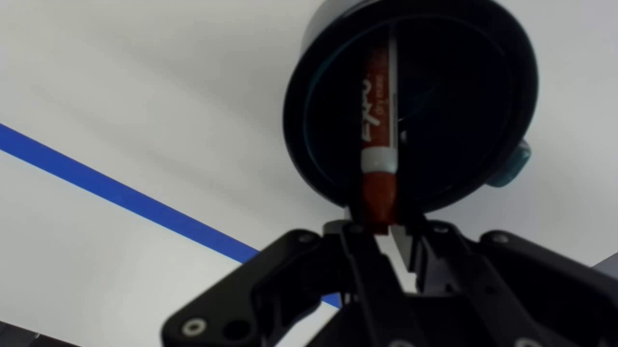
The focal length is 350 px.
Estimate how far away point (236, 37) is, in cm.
21.1
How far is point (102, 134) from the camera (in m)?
0.249
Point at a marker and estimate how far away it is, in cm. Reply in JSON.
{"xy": [378, 134], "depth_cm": 14.3}
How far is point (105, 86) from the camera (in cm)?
22.9
